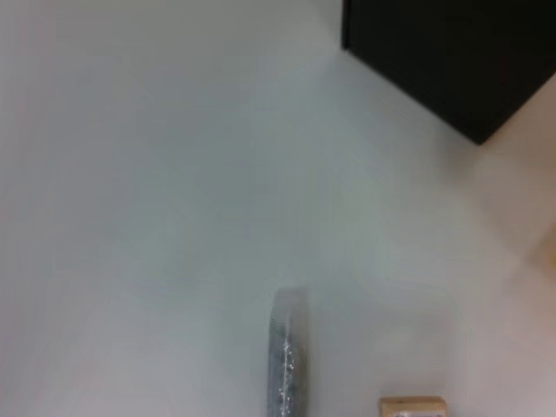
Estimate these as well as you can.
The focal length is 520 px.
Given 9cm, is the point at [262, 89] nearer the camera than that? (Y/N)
N.
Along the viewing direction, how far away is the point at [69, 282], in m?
0.221m.
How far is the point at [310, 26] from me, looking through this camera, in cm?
22.6cm.
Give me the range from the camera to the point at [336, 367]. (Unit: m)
0.206m.
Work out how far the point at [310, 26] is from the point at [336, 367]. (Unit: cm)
14.2cm.
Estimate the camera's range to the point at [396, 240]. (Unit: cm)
21.1cm.
